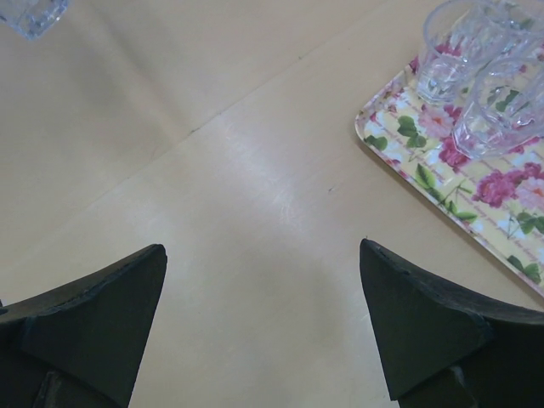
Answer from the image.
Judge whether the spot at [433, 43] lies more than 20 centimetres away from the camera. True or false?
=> true
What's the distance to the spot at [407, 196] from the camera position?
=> About 31.0 centimetres from the camera.
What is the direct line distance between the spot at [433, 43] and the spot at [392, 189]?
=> Close to 16.6 centimetres.
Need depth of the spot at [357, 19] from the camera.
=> I'd say 36.4 centimetres.
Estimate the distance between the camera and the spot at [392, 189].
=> It's roughly 31.3 centimetres from the lens.
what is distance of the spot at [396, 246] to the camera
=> 30.0 centimetres from the camera.
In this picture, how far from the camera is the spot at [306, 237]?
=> The depth is 31.3 centimetres.
